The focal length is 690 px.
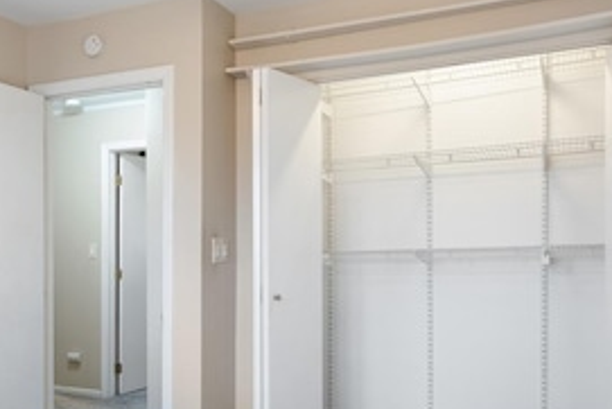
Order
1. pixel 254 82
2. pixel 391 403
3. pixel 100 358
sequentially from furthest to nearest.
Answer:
pixel 100 358 > pixel 391 403 > pixel 254 82

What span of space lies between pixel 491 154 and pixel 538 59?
1.70ft

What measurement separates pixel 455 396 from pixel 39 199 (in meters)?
2.50

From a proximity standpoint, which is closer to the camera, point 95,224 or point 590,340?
point 590,340

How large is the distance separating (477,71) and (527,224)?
86 cm

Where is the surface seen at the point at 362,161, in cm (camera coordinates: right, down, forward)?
(30, -24, 414)

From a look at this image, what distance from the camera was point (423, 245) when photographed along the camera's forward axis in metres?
3.99

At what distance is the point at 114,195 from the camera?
5811 millimetres

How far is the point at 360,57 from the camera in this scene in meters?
3.30

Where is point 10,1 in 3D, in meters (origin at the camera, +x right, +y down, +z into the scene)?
(-1.46, -1.00, 3.29)

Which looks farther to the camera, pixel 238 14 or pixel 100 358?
pixel 100 358

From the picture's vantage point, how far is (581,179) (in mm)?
3738

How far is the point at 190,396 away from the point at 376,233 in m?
1.50

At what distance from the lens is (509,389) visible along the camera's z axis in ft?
12.4

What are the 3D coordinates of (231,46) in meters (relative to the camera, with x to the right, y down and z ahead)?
(-0.40, -0.80, 3.60)

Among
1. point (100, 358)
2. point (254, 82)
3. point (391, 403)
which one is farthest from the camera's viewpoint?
point (100, 358)

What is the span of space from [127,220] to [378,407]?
2.96m

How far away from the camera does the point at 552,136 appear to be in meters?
3.80

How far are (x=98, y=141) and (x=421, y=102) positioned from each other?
3.01m

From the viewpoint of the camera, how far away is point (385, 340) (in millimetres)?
4038

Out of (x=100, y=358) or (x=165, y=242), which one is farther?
(x=100, y=358)

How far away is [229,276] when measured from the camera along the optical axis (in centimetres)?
351

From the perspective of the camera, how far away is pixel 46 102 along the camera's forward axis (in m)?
3.63
